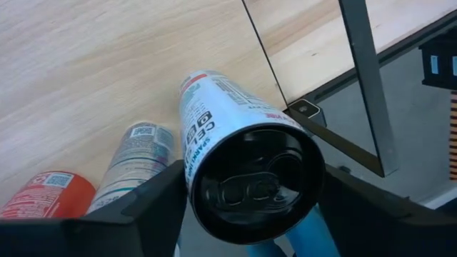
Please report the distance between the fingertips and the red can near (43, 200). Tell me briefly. Something like 17 cm.
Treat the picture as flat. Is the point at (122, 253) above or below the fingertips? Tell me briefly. In the picture, the point at (122, 253) is below the fingertips.
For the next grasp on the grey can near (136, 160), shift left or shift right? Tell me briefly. For the grey can near (136, 160), it's left.
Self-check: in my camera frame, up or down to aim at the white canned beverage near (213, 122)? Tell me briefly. Needs to go up.
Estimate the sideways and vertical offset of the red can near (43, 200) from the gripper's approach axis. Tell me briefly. It's 15 cm left and 5 cm down.
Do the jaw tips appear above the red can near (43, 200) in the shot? Yes.
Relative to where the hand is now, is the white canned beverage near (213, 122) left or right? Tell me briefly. Confirmed: left.
